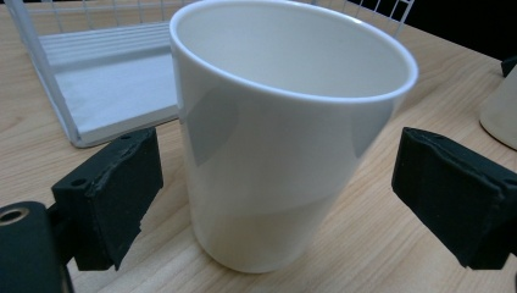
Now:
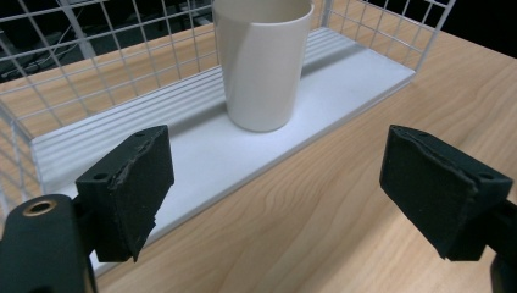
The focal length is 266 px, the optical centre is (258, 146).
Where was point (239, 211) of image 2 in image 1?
hidden
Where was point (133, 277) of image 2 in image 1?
hidden
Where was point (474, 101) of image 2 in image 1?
[441, 68]
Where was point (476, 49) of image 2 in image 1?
[438, 39]
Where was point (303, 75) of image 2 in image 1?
hidden
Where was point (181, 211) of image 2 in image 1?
hidden
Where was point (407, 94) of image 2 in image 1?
hidden
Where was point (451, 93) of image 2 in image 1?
[422, 61]
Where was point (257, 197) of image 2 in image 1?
hidden
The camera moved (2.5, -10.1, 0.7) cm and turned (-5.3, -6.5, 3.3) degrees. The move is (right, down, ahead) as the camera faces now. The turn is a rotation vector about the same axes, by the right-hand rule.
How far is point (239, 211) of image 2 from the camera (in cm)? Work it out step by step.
Match in image 1: hidden, so can't triangulate
Estimated depth ≈ 21.2 cm
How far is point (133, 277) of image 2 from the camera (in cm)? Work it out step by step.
Match in image 1: hidden, so can't triangulate
Estimated depth ≈ 17.8 cm
